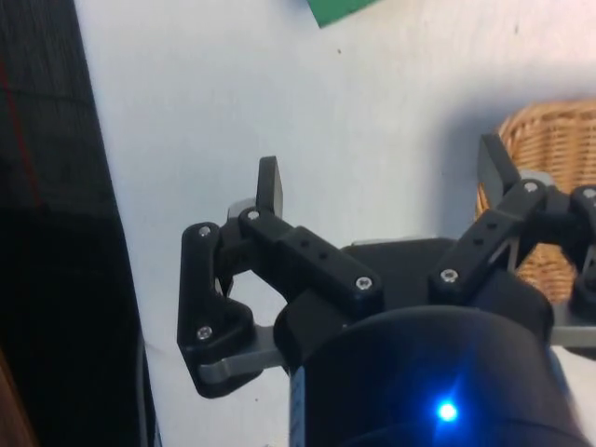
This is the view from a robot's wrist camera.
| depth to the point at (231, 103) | 41.8 centimeters |
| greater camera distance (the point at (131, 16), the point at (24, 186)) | the point at (24, 186) |
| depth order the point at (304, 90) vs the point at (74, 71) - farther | the point at (74, 71) |
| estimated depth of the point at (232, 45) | 39.1 centimeters |
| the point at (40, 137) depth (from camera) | 131.9 centimeters |
